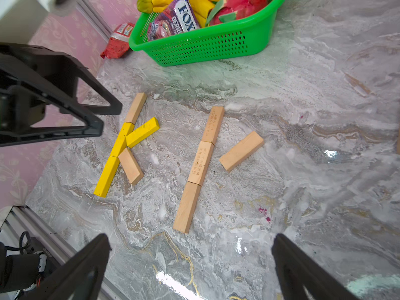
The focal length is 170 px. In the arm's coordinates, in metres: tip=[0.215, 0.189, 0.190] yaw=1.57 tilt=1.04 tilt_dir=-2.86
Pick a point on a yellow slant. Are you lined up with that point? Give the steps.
Yellow slant: at (143, 131)
Going straight down, the gripper lands at: (244, 248)
Error right in the image ≈ -0.200 m
Error up in the image ≈ 0.228 m
Image right, in the arm's axes = (cos(yaw), sin(yaw)) = (cos(1.57), sin(1.57)) = (0.001, 1.000)
Image up, in the arm's axes = (-sin(yaw), cos(yaw)) = (-1.000, 0.001)
Move = error right * image right + error up * image up = -0.200 * (0.001, 1.000) + 0.228 * (-1.000, 0.001) = (-0.228, -0.200) m
Goal = tip + move = (0.215, 0.189) + (-0.228, -0.200) = (-0.013, -0.011) m
Length of the move = sqrt((-0.228)^2 + (-0.200)^2) = 0.303 m
Lined up (within 0.02 m)? 0.303 >= 0.02, so no
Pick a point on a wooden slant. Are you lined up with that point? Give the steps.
Wooden slant: at (131, 166)
Going straight down, the gripper lands at: (244, 248)
Error right in the image ≈ -0.221 m
Error up in the image ≈ 0.148 m
Image right, in the arm's axes = (cos(yaw), sin(yaw)) = (cos(1.57), sin(1.57)) = (0.001, 1.000)
Image up, in the arm's axes = (-sin(yaw), cos(yaw)) = (-1.000, 0.001)
Move = error right * image right + error up * image up = -0.221 * (0.001, 1.000) + 0.148 * (-1.000, 0.001) = (-0.148, -0.221) m
Goal = tip + move = (0.215, 0.189) + (-0.148, -0.221) = (0.067, -0.032) m
Length of the move = sqrt((-0.148)^2 + (-0.221)^2) = 0.266 m
Lined up (within 0.02 m)? 0.266 >= 0.02, so no
